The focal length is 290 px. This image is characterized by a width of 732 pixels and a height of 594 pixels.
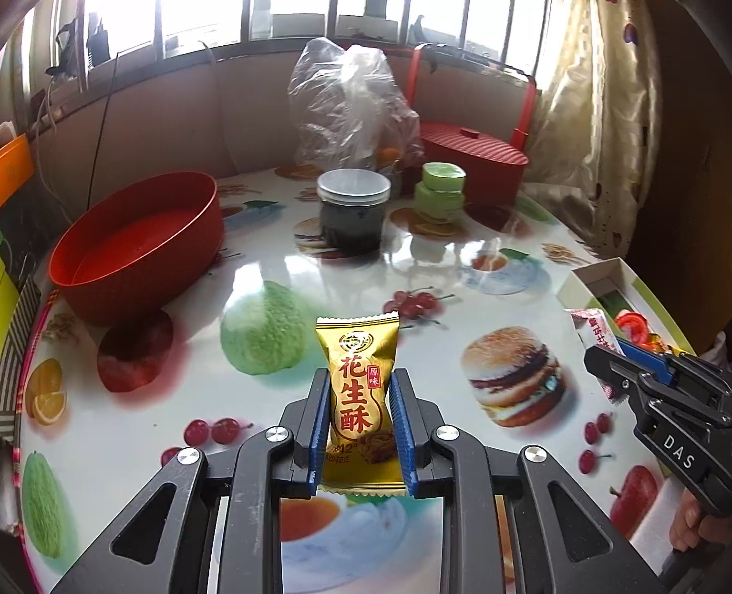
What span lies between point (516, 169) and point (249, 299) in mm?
406

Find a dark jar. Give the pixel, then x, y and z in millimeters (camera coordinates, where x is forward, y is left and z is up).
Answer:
(353, 208), at (263, 11, 82)

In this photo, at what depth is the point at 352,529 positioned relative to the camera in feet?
0.404

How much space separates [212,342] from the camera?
0.199 metres

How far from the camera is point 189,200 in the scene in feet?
1.016

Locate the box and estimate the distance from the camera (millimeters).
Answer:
(599, 279), 296 millimeters

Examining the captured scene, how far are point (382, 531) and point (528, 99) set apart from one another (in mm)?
613

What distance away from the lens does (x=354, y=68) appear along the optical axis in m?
0.268

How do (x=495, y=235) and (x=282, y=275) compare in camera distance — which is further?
(x=495, y=235)

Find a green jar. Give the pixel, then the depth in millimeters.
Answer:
[440,194], 317 millimeters

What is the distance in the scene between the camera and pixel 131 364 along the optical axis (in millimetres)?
172

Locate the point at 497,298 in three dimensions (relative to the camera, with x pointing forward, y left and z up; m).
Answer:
(0.260, -0.125, -0.001)

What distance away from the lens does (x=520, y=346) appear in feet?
0.728

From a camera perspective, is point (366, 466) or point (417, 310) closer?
point (366, 466)

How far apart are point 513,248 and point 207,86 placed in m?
0.497

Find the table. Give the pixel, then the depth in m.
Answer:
(408, 270), 0.275 m

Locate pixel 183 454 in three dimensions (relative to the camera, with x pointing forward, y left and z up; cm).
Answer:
(6.2, 5.1, -4.4)

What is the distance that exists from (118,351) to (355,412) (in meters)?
0.215

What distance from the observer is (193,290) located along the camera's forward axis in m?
0.232

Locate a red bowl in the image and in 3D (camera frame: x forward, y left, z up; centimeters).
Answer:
(136,246), at (27.4, 27.9, 6.4)

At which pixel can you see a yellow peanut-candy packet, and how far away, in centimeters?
(358, 394), 10.8 centimeters

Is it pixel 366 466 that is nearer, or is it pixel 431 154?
pixel 366 466

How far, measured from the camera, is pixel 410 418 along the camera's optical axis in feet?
0.280
